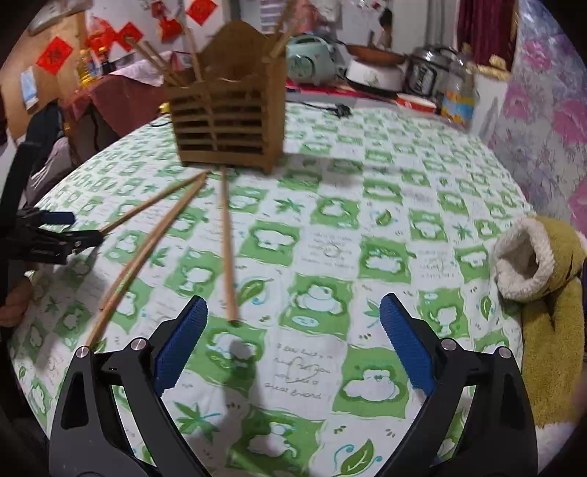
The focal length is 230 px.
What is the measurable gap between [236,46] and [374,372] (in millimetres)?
355

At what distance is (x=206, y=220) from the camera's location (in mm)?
202

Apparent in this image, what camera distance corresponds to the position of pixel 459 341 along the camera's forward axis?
113mm

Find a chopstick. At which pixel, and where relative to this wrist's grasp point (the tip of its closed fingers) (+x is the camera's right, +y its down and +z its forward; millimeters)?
[228, 250], offset (-54, -24, 48)

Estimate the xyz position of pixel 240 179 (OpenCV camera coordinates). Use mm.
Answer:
(-63, -65, 253)

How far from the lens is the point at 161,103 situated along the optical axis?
55.73 inches

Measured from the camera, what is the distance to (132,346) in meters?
0.060

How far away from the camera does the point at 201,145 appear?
26.5 cm

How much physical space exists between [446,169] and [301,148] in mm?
230

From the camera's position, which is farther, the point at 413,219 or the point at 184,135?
the point at 184,135

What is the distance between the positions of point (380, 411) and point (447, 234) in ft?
0.566

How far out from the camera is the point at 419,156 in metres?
0.308

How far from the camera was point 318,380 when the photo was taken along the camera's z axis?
107 millimetres

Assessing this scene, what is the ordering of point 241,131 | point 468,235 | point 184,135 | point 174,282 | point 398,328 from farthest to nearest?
point 184,135 → point 241,131 → point 468,235 → point 174,282 → point 398,328

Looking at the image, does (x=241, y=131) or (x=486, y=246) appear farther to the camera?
(x=241, y=131)

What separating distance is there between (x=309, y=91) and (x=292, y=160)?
63.0cm

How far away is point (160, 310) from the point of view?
135mm

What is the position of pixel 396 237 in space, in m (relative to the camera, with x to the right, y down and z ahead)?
(0.090, 0.002, 0.184)
